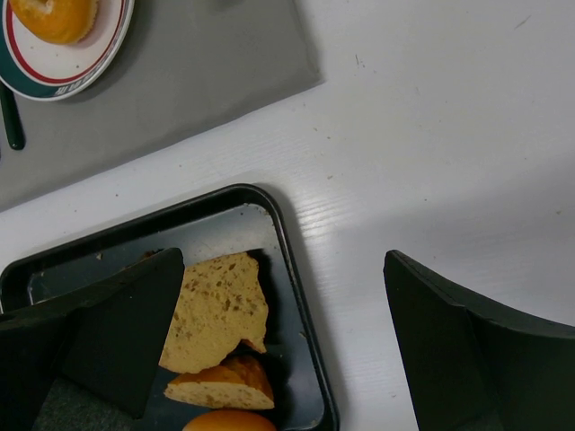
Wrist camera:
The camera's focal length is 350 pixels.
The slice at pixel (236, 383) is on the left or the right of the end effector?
left
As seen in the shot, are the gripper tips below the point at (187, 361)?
no
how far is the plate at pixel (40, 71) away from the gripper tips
approximately 38.7 centimeters
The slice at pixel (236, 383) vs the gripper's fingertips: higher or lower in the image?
lower
